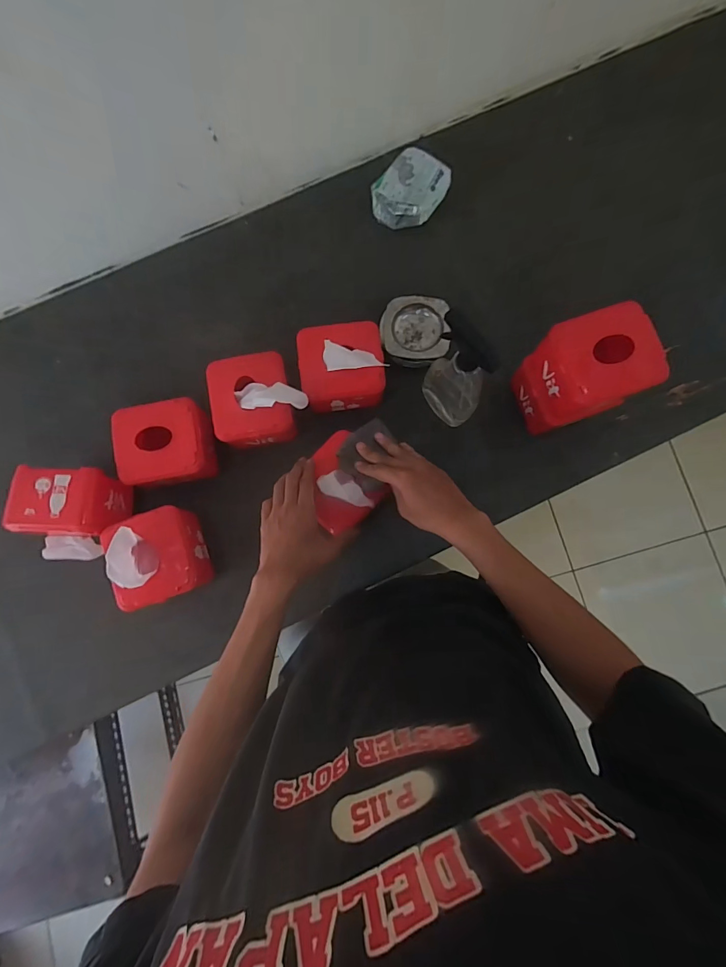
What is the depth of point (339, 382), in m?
0.569
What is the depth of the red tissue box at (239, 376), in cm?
64.0
